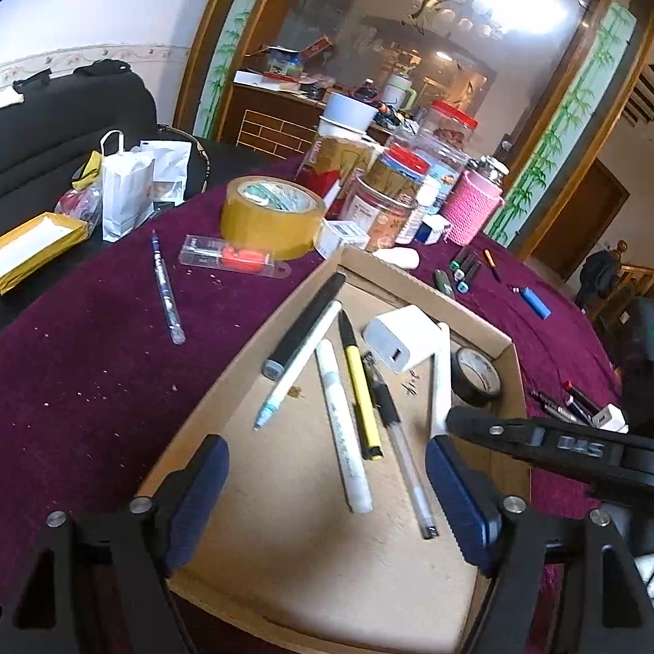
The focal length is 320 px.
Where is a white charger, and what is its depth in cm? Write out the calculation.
Position in the image: (403, 338)
Opposite edges: (380, 314), (425, 359)
Apparent span = sqrt((425 - 380)^2 + (359 - 314)^2) = 64 px
Physical span: about 5.3 cm
Distance = focal length * physical span / apparent span = 320 * 5.3 / 64 = 26.5 cm
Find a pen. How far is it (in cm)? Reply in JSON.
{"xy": [371, 444], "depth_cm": 20.0}
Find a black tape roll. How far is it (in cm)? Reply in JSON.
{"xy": [475, 380], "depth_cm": 28.0}
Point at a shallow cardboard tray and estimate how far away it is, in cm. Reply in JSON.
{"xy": [324, 581], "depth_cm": 14.1}
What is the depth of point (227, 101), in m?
1.041
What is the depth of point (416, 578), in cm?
15.4
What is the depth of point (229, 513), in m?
0.151
